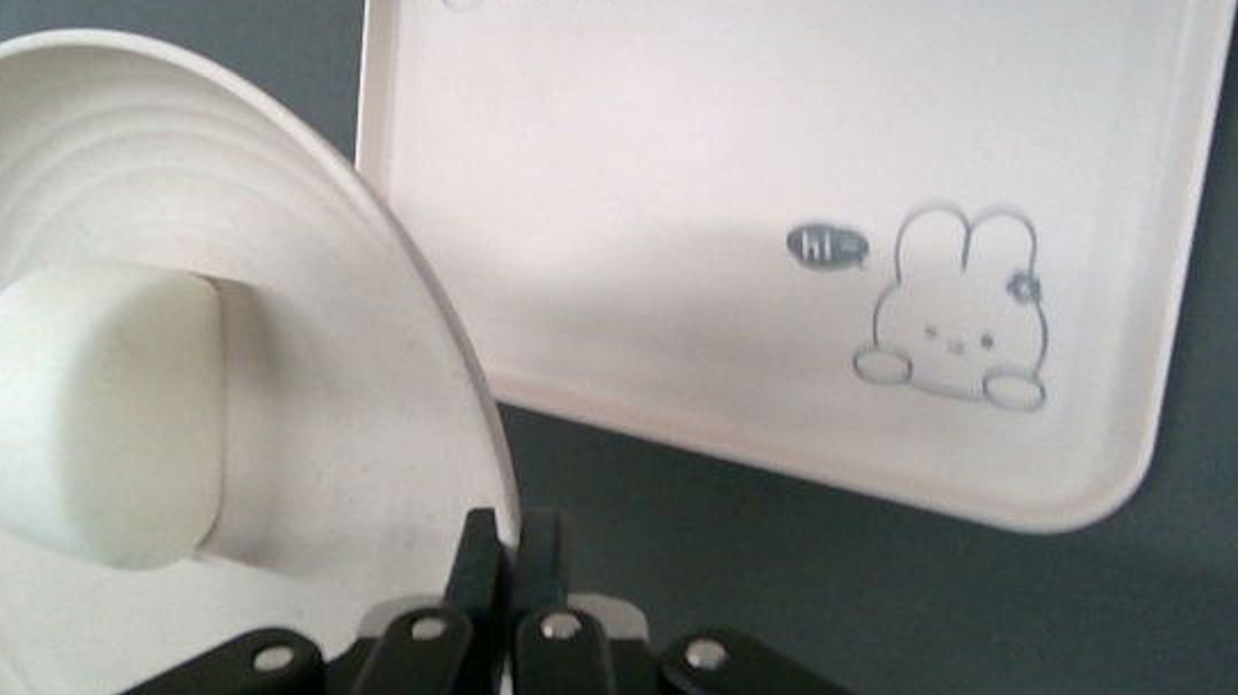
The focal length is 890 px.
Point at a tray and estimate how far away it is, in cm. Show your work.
Pixel: (785, 135)
Edge pixels: (368, 25), (1199, 180)
Apparent size = √((1199 - 368)² + (180 - 25)²) = 845 px
Real size ≈ 30.3 cm
Depth = focal length × real size / apparent size = 890 × 30.3 / 845 = 31.9 cm
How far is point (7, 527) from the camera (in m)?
0.160
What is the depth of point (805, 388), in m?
0.307
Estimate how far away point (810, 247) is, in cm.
30.3
